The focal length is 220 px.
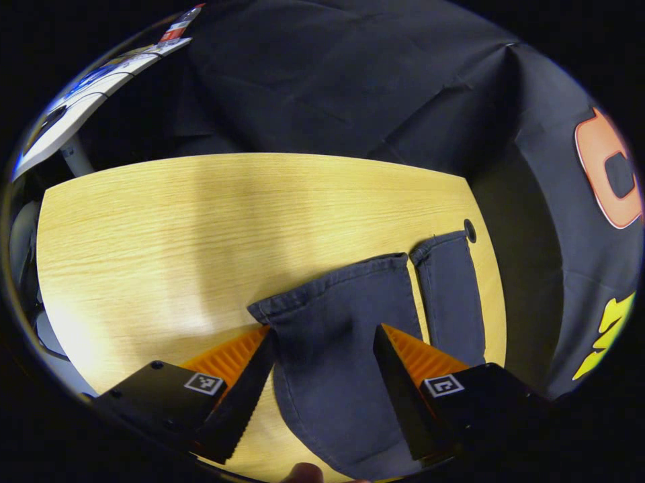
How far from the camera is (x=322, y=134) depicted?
65.9 centimetres

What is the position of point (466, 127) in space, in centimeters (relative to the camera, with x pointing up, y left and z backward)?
(38.6, -41.6, -44.1)

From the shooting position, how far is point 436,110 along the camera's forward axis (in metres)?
0.471

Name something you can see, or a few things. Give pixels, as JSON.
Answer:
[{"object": "white desk", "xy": [79, 107]}, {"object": "light wooden table", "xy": [173, 228]}]

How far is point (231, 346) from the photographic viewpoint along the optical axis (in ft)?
0.344

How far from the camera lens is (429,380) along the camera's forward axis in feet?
0.208

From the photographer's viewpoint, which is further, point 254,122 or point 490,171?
point 254,122

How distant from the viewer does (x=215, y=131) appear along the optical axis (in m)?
0.671

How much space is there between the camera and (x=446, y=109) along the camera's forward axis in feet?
1.475

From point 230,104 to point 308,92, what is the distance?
278 mm

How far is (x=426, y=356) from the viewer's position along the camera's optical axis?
0.091 metres

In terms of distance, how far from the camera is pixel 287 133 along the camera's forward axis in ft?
2.187

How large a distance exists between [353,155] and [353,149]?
3.0 centimetres

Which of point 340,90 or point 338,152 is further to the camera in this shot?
point 338,152

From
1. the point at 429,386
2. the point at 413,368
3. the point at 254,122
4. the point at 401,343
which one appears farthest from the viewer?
the point at 254,122

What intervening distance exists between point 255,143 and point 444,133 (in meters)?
0.671

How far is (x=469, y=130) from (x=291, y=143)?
0.606m

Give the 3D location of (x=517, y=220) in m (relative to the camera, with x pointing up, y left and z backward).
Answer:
(0.067, -0.505, -0.388)
